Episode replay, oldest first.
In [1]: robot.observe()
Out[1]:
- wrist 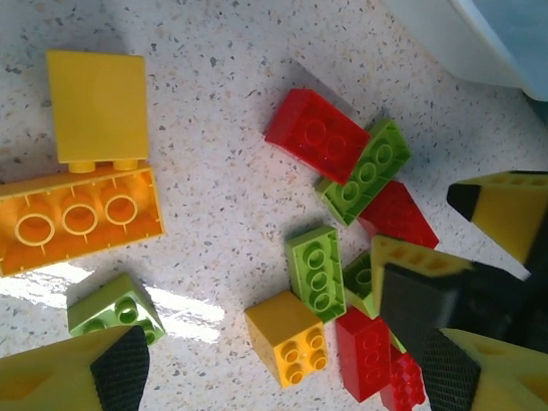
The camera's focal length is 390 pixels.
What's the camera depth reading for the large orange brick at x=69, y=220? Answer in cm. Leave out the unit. 15.6
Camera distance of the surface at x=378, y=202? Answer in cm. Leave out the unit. 24.0
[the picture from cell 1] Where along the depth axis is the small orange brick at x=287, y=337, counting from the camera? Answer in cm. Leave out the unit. 20.8
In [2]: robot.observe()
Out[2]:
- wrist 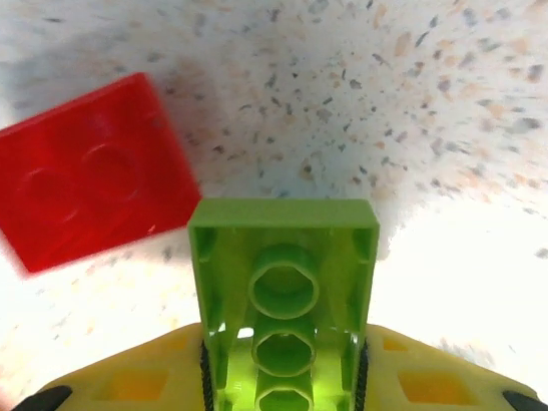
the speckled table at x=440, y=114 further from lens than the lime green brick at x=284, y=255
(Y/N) Y.
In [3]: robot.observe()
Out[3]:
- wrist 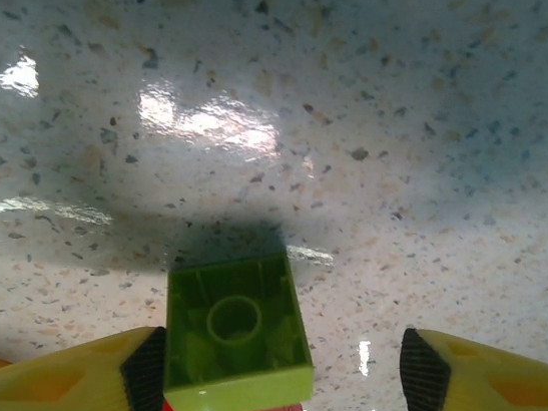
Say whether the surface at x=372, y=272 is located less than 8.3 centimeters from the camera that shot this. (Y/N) N.
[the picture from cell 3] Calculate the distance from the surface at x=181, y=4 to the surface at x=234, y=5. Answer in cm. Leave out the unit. 0.8
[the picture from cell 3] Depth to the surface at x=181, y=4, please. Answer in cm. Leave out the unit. 6.0
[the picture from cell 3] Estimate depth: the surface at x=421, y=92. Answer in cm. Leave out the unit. 7.6
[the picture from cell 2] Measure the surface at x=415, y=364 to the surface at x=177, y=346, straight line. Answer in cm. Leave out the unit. 4.5
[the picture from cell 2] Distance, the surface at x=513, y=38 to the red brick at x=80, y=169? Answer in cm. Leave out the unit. 9.9
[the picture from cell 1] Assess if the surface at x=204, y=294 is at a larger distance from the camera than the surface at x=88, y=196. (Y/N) Y.
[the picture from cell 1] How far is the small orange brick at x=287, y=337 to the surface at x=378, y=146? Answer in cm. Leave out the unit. 12.3
